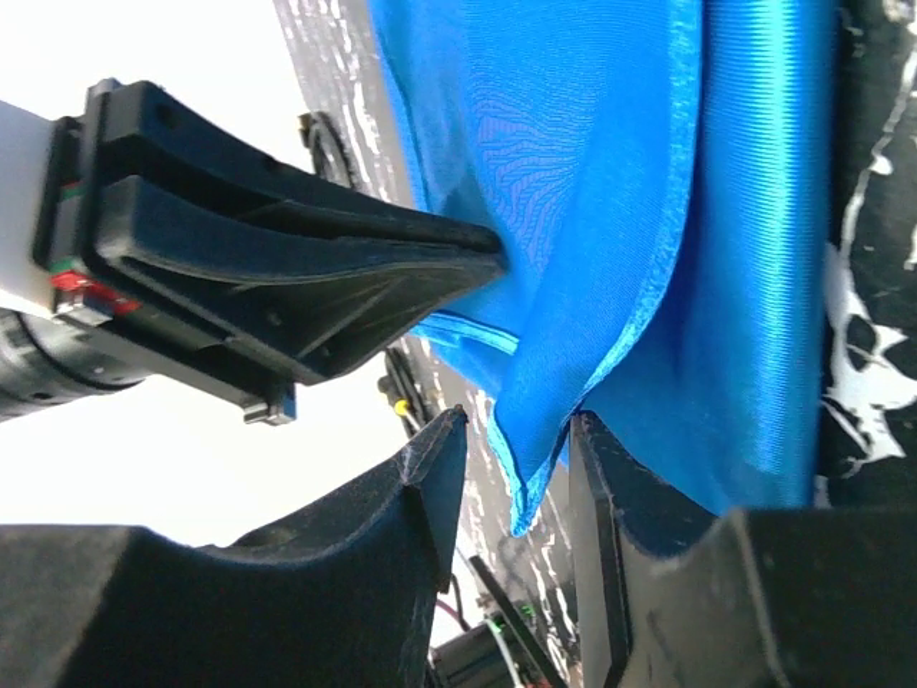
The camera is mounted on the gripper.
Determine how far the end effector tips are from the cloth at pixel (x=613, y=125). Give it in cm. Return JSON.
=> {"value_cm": 7.2}
